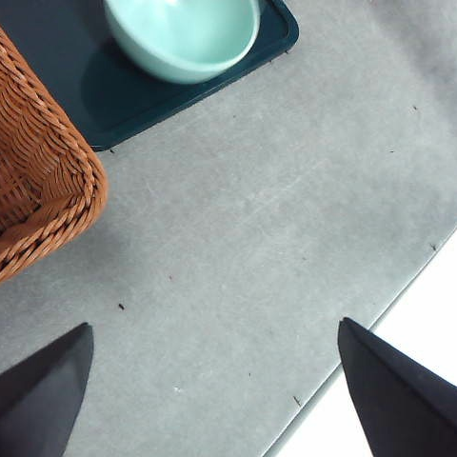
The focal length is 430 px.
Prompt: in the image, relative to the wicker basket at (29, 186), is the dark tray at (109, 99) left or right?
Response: right

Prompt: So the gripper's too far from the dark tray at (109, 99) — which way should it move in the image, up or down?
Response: up

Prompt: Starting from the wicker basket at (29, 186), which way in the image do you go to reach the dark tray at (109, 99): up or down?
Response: up

